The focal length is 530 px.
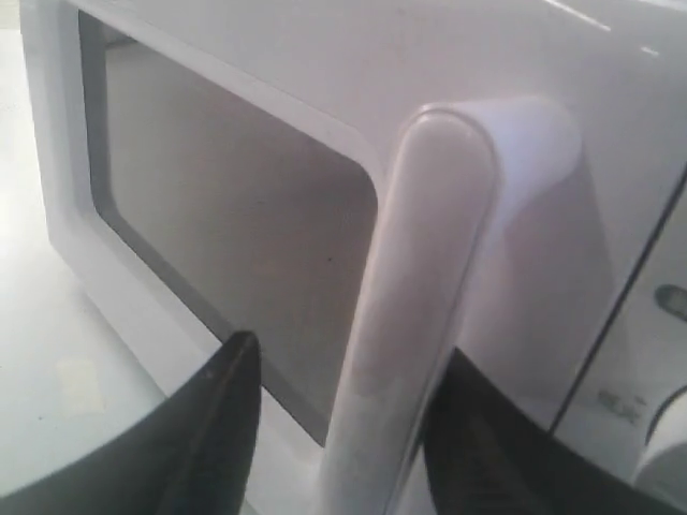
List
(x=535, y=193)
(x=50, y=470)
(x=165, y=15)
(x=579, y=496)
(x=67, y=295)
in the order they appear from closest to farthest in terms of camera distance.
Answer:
(x=579, y=496) → (x=535, y=193) → (x=165, y=15) → (x=50, y=470) → (x=67, y=295)

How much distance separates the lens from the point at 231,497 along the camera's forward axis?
94 mm

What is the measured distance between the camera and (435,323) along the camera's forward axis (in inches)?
3.76

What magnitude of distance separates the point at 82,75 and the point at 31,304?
0.160 meters

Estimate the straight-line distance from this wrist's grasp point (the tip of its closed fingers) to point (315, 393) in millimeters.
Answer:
80

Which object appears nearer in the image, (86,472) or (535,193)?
(86,472)

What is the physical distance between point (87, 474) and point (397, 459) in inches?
2.85

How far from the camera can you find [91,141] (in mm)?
312

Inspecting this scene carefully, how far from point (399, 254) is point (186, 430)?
1.77 inches

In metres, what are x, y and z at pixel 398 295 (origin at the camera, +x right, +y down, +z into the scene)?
(0.011, 0.011, 0.098)

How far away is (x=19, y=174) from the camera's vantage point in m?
0.500

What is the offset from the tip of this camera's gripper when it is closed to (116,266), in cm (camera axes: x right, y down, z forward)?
(-12.5, -1.4, 17.7)

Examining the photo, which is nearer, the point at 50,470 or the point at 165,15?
the point at 165,15

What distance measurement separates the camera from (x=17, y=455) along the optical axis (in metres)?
0.261

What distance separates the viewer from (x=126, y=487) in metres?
0.061

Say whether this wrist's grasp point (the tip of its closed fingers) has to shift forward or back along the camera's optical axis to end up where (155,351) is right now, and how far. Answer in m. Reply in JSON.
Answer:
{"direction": "forward", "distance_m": 0.160}

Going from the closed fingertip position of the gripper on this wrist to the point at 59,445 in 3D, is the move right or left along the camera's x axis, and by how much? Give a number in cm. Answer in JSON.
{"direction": "left", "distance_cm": 14.1}

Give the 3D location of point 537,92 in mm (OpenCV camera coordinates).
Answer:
(34, -25, 94)

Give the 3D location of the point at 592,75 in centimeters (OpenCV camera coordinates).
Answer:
(4.1, -2.6, 8.7)

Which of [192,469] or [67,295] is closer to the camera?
[192,469]

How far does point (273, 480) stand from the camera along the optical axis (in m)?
0.216

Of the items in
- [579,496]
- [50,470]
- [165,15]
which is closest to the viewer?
[579,496]

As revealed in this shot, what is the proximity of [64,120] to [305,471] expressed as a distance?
0.764 feet

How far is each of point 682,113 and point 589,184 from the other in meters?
0.017

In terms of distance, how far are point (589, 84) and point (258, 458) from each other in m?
0.194

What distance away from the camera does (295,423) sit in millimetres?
210

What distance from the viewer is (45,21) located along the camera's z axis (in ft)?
0.902
